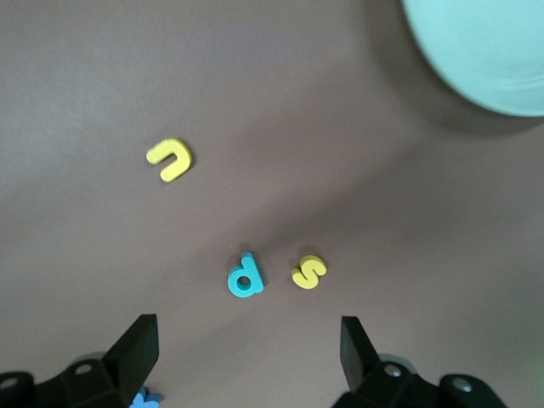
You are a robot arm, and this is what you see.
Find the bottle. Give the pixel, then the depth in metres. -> I don't see the bottle anywhere in the frame.
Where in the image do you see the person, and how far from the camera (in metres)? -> I don't see any person in this image.
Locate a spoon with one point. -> I can't find the spoon in this picture.
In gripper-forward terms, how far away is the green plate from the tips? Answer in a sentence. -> Moving straight along its axis, the tool tip reaches the level of the green plate after 0.063 meters.
